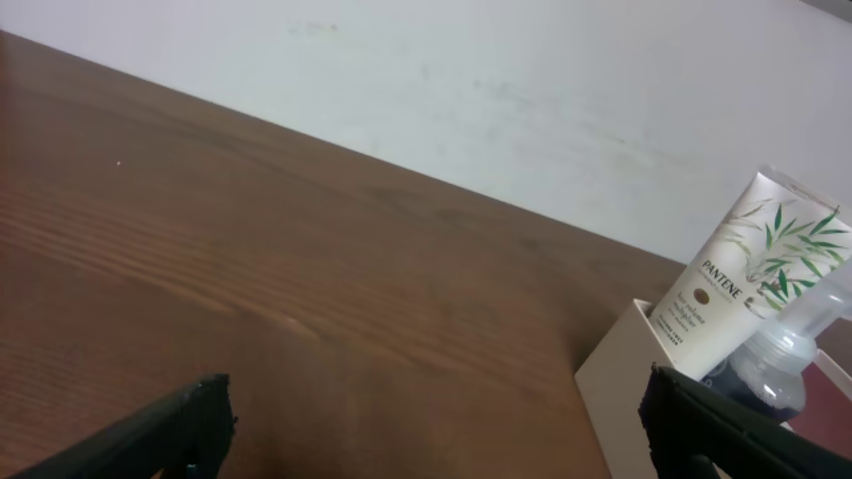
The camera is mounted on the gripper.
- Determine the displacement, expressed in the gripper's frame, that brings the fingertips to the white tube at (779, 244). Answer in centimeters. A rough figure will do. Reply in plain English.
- The fingertips will meet the white tube at (779, 244) after a gripper-frame move of 20 cm right, 4 cm down and 15 cm forward.
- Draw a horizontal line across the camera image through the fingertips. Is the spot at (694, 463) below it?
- Yes.
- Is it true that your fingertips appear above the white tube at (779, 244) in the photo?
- No.
